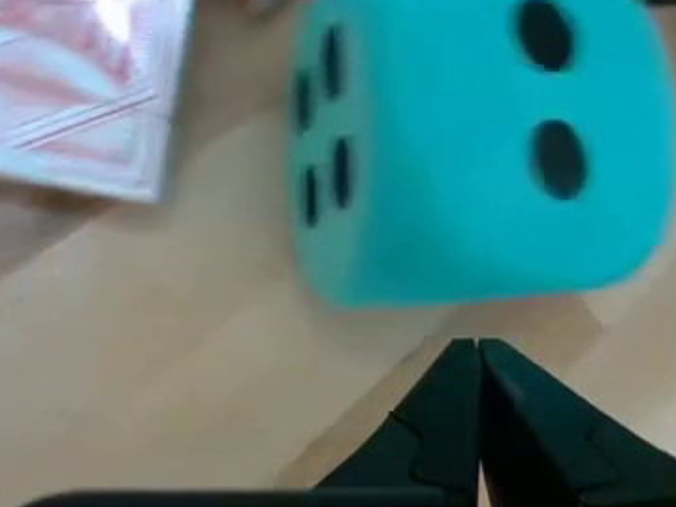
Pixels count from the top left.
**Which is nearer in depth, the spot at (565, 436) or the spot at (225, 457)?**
spot at (565, 436)

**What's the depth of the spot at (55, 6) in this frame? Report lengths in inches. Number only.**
5.9

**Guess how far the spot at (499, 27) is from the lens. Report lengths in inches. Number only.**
4.2

